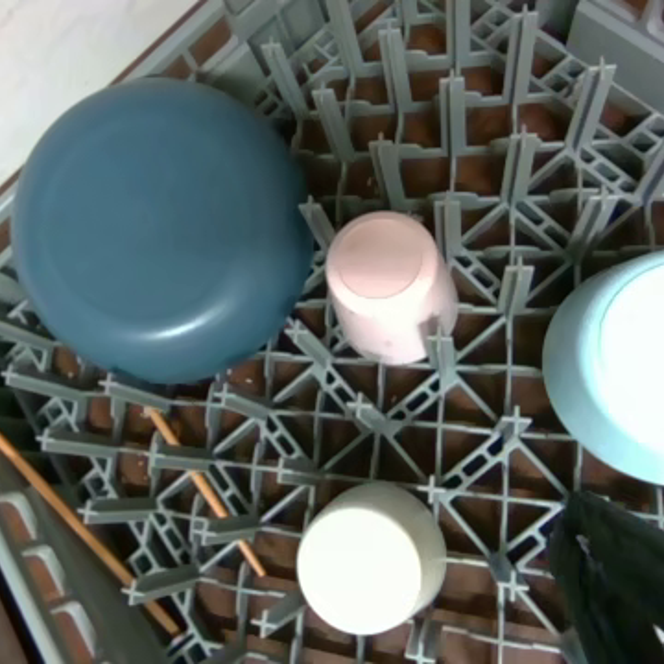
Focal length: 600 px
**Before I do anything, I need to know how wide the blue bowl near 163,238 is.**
0.186m.

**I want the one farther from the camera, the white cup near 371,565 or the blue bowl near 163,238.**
The blue bowl.

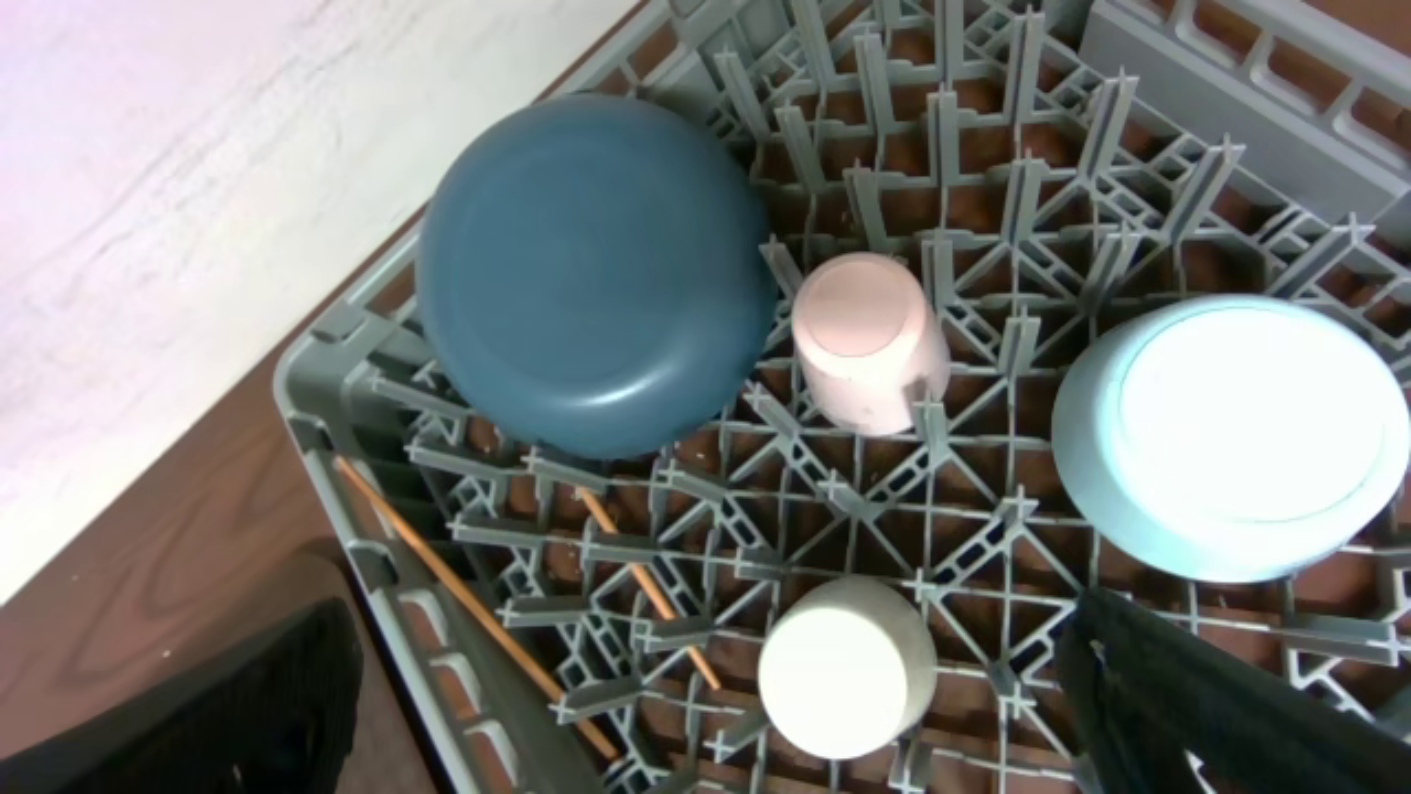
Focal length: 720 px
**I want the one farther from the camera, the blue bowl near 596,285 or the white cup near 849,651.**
The blue bowl.

